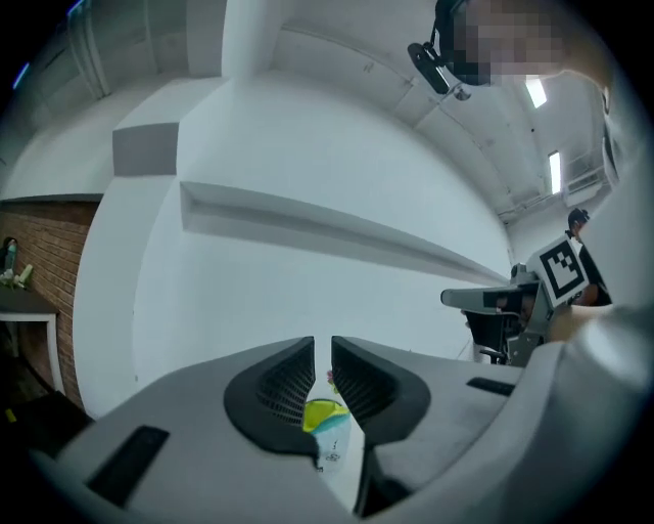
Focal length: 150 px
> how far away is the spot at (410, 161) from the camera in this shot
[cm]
approximately 105.7 cm
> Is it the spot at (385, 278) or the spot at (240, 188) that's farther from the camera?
the spot at (385, 278)
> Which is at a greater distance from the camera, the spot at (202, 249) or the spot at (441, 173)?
the spot at (441, 173)
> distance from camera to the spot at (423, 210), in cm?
approximately 91.3 cm
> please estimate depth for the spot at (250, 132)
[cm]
approximately 58.9 cm
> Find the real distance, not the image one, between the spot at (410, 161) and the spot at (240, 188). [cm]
approximately 128.7 cm
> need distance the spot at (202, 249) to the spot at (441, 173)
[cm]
approximately 212.5 cm
